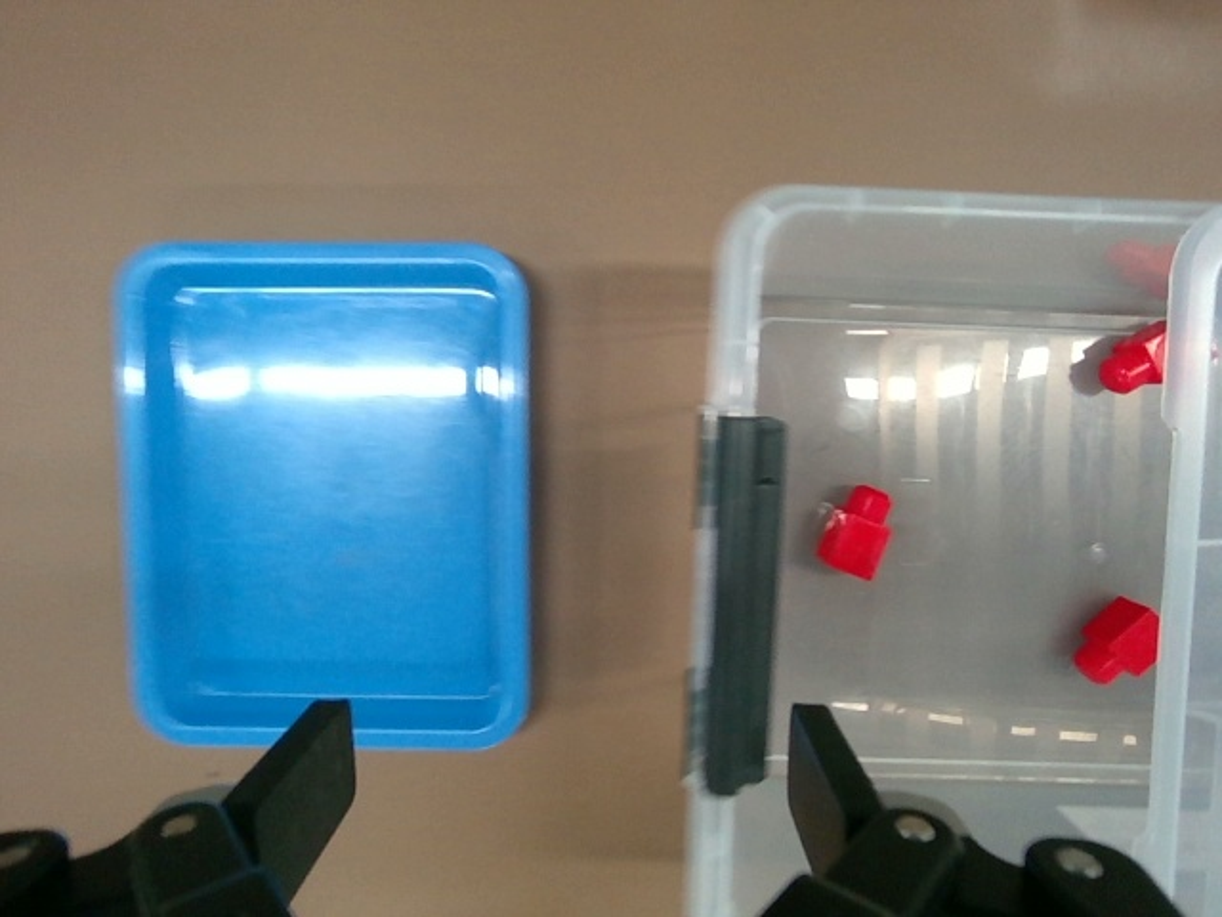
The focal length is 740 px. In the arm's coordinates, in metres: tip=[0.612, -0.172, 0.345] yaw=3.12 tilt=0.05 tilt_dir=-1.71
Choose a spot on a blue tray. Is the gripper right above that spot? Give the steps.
Blue tray: pixel (325, 396)
Going straight down, the gripper lands at: (600, 536)
Error right in the image ≈ -0.184 m
Error up in the image ≈ 0.099 m
Image right, in the arm's axes = (cos(yaw), sin(yaw)) = (cos(3.12), sin(3.12)) = (-1.000, 0.022)
Image up, in the arm's axes = (-sin(yaw), cos(yaw)) = (-0.022, -1.000)
Move = error right × image right + error up × image up = -0.184 × (-1.000, 0.022) + 0.099 × (-0.022, -1.000) = (0.182, -0.103) m
Goal = tip + move = (0.612, -0.172) + (0.182, -0.103) = (0.794, -0.275) m
Length of the move = √(0.182² + (-0.103)²) = 0.209 m
Lined up (within 0.02 m)? 0.209 ≥ 0.02, so no
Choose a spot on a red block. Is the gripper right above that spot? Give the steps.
Red block: pixel (854, 539)
Going straight down, the gripper lands at: (600, 536)
Error right in the image ≈ 0.162 m
Error up in the image ≈ -0.002 m
Image right, in the arm's axes = (cos(yaw), sin(yaw)) = (cos(3.12), sin(3.12)) = (-1.000, 0.022)
Image up, in the arm's axes = (-sin(yaw), cos(yaw)) = (-0.022, -1.000)
Move = error right × image right + error up × image up = 0.162 × (-1.000, 0.022) + (-0.002) × (-0.022, -1.000) = (-0.162, 0.006) m
Goal = tip + move = (0.612, -0.172) + (-0.162, 0.006) = (0.450, -0.166) m
Length of the move = √((-0.162)² + 0.006²) = 0.162 m
Lined up (within 0.02 m)? 0.162 ≥ 0.02, so no
